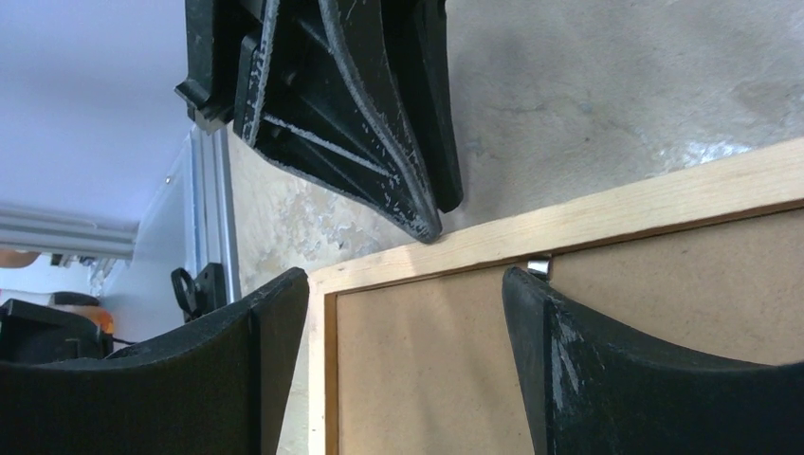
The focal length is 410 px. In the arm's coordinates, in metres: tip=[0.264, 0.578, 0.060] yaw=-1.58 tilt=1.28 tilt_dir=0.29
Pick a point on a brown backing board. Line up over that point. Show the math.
Brown backing board: pixel (702, 286)
Going straight down, the gripper lands at: (459, 285)
Error right in the picture ≈ 0.084 m
Error up in the picture ≈ -0.009 m
Picture right, in the arm's axes = (cos(yaw), sin(yaw)) = (cos(-1.58), sin(-1.58)) = (-0.009, -1.000)
Picture up, in the arm's axes = (-sin(yaw), cos(yaw)) = (1.000, -0.009)
Move = error right × picture right + error up × picture up = 0.084 × (-0.009, -1.000) + (-0.009) × (1.000, -0.009) = (-0.010, -0.084) m
Target = tip + move = (0.264, 0.578) + (-0.010, -0.084) = (0.254, 0.494) m
Length of the move = √((-0.010)² + (-0.084)²) = 0.085 m
Already lined up (within 0.02 m)? 0.085 ≥ 0.02, so no
